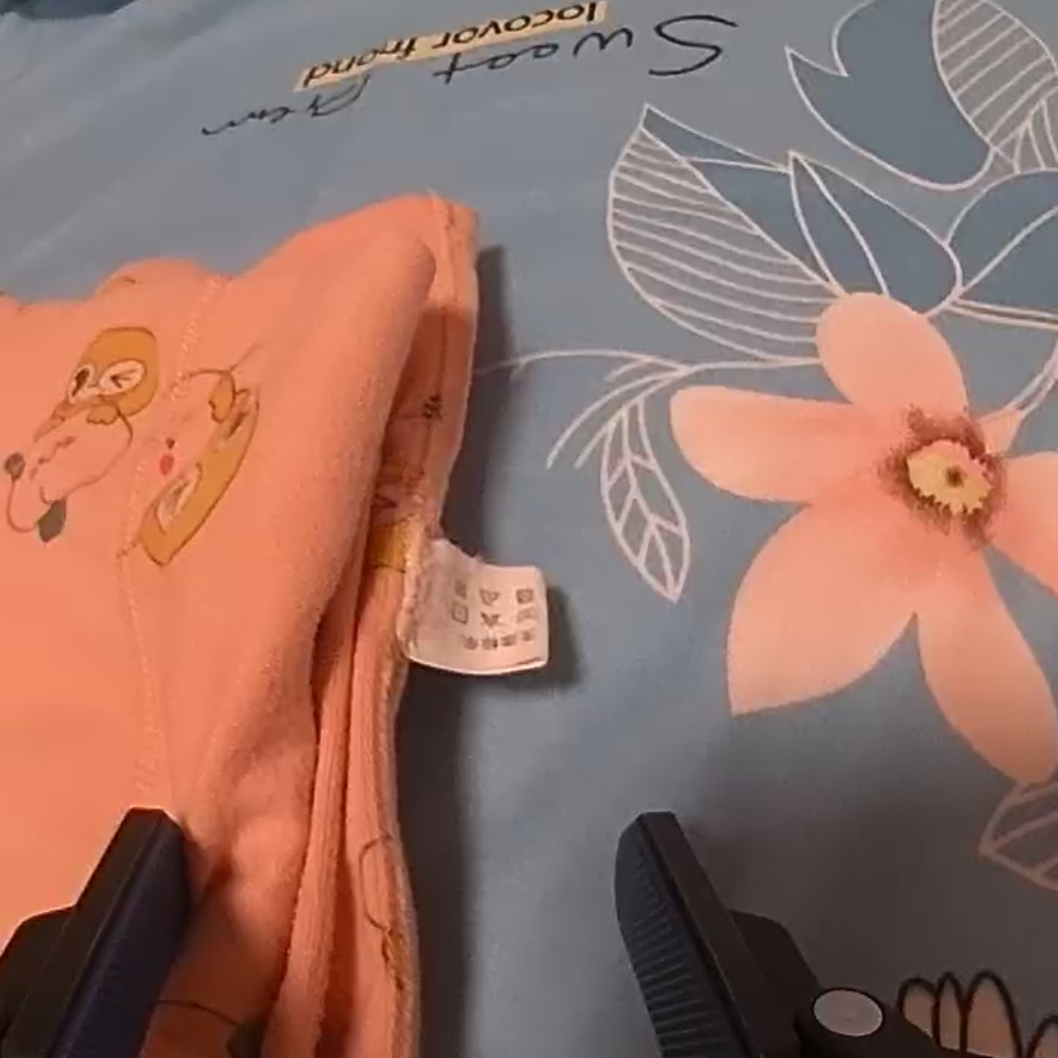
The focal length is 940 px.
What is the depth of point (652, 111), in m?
0.209
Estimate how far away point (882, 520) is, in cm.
13.9
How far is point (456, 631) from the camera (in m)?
0.139
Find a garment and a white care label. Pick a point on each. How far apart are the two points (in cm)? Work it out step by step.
Garment: at (88, 563), depth ≈ 16.1 cm
White care label: at (476, 611), depth ≈ 14.2 cm
Difference in the image plane ≈ 6.8 cm
Depth difference = 16.1 - 14.2 = 1.9 cm
Total distance = sqrt(difference in the image plane^2 + depth difference^2) = sqrt(6.8^2 + 1.9^2) = 7.1 cm
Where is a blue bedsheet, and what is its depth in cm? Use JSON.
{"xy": [949, 0], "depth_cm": 19.1}
